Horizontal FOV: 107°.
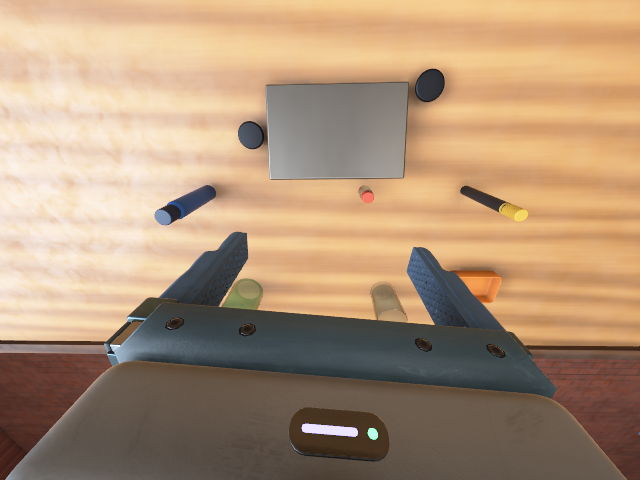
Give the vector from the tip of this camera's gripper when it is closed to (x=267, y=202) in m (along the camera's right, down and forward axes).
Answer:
(-0.099, -0.075, 0.261)

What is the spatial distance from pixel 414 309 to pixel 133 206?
58.9cm

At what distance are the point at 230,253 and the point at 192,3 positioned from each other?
382 millimetres

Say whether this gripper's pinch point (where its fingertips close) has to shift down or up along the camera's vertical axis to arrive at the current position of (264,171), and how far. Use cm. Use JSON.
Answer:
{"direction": "up", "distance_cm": 12.4}

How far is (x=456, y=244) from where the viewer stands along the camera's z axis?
0.450 m

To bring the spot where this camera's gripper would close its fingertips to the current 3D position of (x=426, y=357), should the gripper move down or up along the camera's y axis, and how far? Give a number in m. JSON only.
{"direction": "down", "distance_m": 0.023}

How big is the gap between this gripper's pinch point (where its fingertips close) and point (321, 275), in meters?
0.330

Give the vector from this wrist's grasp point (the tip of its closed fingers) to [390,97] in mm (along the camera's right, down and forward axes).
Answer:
(92, -206, 167)

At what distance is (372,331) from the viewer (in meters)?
0.071

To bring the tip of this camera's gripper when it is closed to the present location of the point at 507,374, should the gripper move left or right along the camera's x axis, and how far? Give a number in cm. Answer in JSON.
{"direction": "right", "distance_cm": 4.2}

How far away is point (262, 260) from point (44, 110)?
0.409 meters

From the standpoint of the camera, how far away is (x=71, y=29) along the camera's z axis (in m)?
0.327

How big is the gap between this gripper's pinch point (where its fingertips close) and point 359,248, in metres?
0.303

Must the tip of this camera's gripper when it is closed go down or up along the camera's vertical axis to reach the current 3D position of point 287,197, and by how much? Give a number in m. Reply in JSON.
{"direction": "up", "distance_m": 0.083}

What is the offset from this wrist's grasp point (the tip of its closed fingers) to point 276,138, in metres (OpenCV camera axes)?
(-0.069, -0.155, 0.181)

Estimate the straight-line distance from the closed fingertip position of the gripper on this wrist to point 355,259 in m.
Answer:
0.313

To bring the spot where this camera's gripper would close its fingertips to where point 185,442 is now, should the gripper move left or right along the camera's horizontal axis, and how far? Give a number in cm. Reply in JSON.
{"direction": "left", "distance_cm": 3.0}

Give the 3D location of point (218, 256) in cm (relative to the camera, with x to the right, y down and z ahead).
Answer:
(-5.4, 0.9, 12.7)

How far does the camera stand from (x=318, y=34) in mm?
323

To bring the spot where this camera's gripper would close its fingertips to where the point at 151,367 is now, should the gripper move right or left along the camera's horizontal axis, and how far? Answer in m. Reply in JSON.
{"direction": "left", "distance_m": 0.045}
